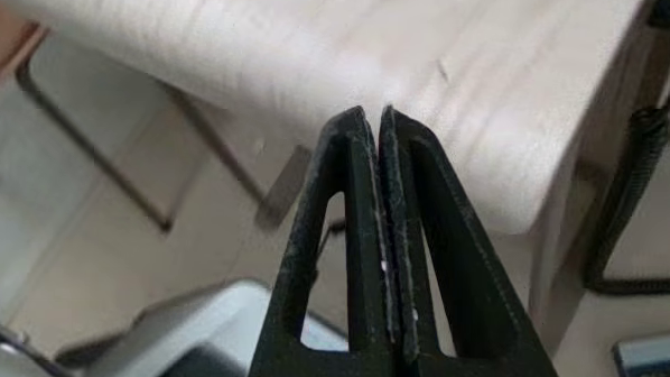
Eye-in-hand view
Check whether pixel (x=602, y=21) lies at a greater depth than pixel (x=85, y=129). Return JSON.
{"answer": false}
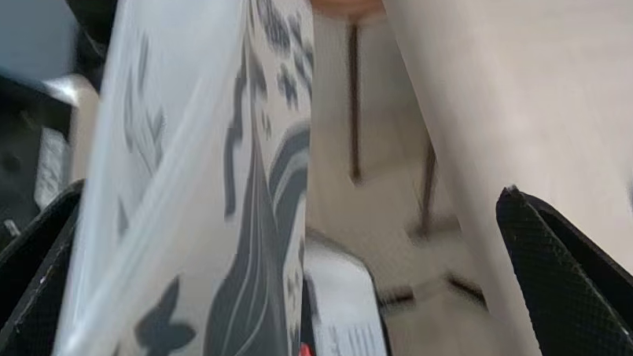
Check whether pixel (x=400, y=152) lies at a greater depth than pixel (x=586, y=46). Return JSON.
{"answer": true}
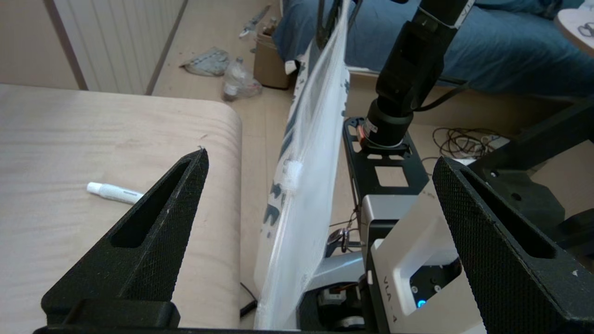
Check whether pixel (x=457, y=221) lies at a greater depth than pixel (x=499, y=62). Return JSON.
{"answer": false}
